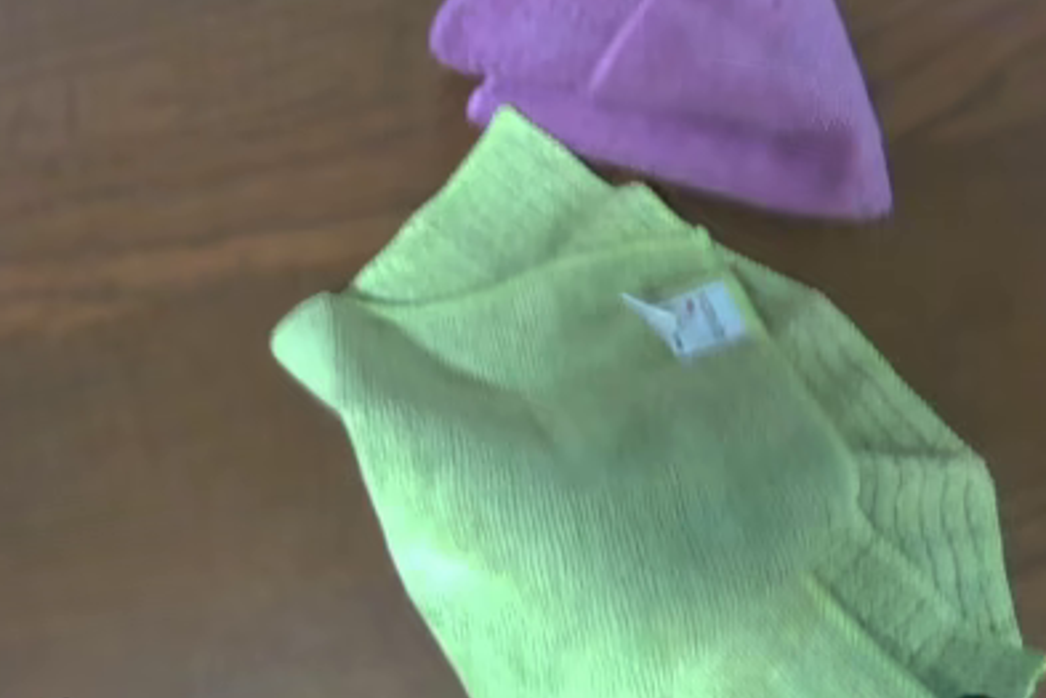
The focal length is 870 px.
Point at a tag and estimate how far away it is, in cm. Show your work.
Location: (698, 321)
Edge pixels: (650, 327), (749, 311)
Apparent size = √((749 − 650)² + (327 − 311)²) = 100 px
True size ≈ 3.2 cm
Depth = focal length × true size / apparent size = 870 × 3.2 / 100 = 27.8 cm
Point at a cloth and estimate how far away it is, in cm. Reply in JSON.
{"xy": [690, 528], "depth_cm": 23.3}
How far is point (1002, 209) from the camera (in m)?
0.304
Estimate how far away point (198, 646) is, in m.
0.285
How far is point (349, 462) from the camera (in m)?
0.298
